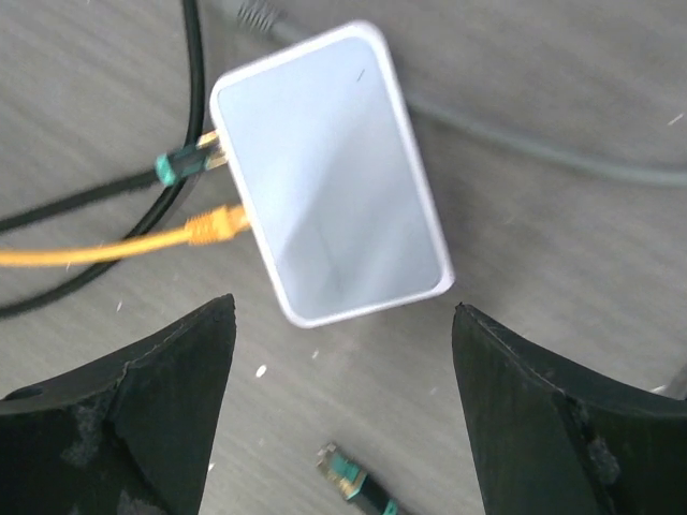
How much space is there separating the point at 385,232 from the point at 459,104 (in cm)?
6.2

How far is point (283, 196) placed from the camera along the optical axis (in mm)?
182

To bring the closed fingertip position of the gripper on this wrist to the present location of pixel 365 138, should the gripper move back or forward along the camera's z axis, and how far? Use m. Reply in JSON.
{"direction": "forward", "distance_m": 0.021}

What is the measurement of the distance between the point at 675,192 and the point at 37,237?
0.294 metres

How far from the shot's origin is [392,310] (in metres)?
0.207

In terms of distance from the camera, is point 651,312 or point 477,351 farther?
point 651,312

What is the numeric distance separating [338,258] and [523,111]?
0.094 meters

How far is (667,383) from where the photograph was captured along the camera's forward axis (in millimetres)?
188

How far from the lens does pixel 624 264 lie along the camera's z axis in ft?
0.605

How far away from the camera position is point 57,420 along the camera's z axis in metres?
0.062

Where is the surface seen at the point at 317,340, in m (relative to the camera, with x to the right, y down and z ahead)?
(-0.012, 0.039, 0.217)

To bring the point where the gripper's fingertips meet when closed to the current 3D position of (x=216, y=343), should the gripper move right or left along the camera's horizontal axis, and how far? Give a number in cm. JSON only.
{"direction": "left", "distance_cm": 3.5}

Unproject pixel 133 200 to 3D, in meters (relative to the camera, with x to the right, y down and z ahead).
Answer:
(-0.102, -0.028, 0.225)

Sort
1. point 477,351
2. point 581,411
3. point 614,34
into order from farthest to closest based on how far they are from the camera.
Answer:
point 614,34 → point 477,351 → point 581,411

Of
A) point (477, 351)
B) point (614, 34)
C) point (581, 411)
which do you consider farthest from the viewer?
point (614, 34)

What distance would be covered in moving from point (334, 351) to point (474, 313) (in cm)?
9.9

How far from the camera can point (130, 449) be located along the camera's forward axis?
3.26 inches

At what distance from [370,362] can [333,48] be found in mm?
132

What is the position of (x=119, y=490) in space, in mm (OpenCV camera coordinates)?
(-38, 40, 79)

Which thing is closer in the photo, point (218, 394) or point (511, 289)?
point (218, 394)

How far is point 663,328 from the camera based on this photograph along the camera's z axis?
7.27 inches

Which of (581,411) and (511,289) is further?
(511,289)

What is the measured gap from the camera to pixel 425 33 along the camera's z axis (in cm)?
18.7

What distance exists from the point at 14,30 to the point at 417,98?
0.650 ft

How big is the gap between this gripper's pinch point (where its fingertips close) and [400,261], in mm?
41

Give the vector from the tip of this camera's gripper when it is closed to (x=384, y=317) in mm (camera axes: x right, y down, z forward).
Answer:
(20, 9, 59)

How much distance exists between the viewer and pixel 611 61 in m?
0.174
